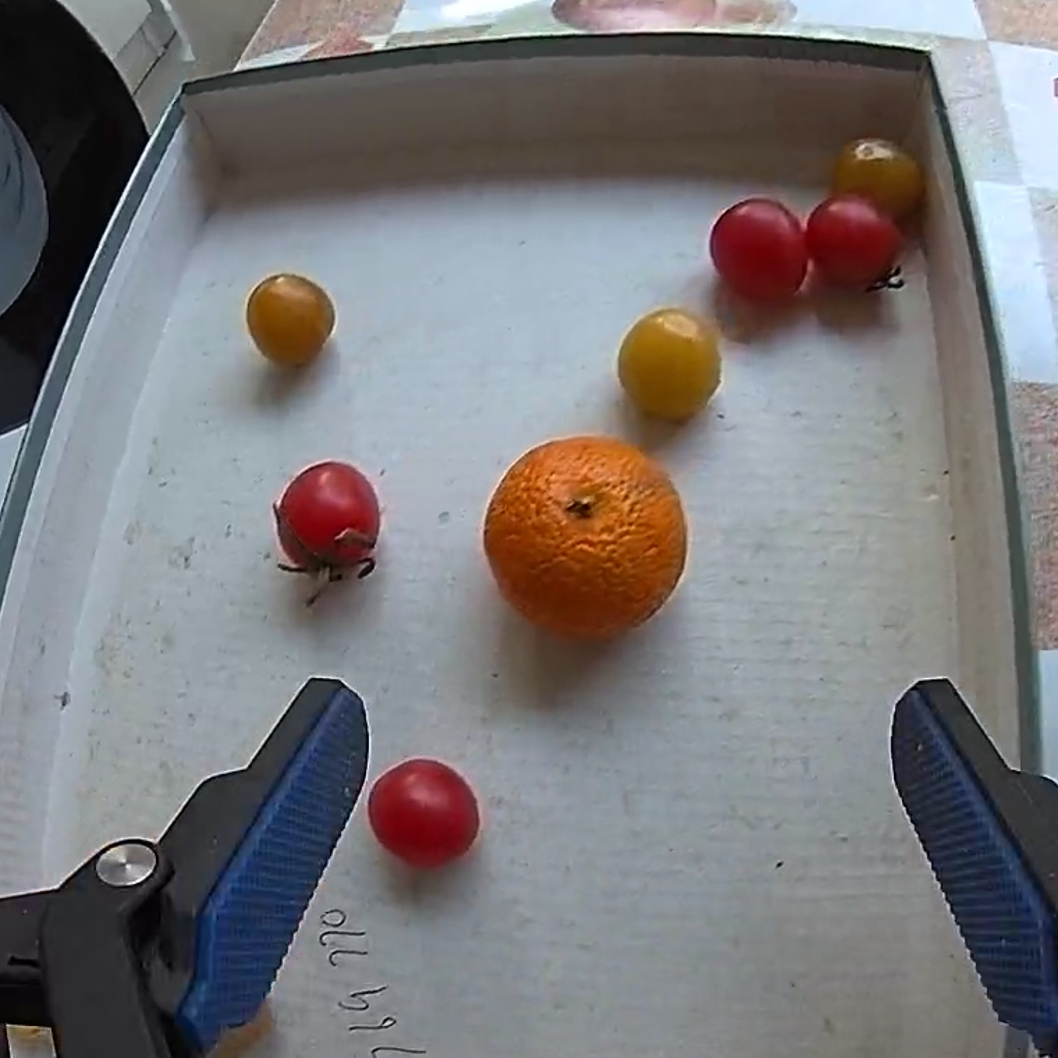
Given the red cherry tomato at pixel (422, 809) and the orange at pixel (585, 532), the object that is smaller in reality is the red cherry tomato.
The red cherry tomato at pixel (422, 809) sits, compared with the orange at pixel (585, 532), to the left in the photo.
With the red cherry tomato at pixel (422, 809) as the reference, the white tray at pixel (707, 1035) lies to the right in the picture.
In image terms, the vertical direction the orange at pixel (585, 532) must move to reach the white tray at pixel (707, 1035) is down.
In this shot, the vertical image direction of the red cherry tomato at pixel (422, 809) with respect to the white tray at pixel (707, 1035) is up.
